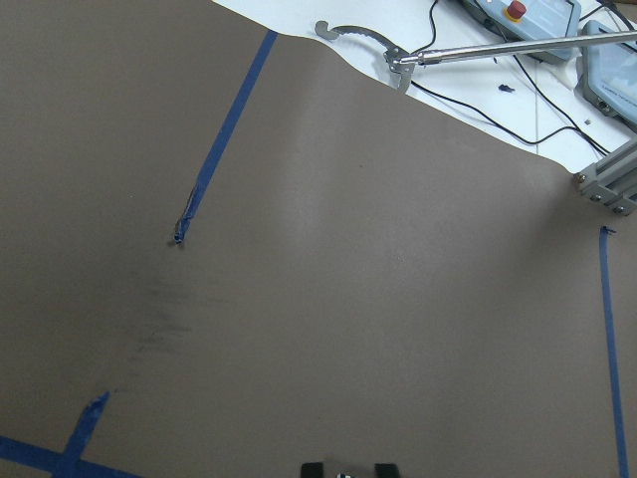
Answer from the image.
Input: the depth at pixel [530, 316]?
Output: Estimated at 16.2 in.
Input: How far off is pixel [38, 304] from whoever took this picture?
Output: It's about 11.0 in away.
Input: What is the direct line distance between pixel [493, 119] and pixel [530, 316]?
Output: Roughly 14.9 in.
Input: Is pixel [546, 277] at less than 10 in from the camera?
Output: No
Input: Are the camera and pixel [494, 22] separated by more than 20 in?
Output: Yes
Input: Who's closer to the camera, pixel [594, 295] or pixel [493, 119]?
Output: Pixel [594, 295], it seems.
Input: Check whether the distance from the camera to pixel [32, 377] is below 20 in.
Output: Yes
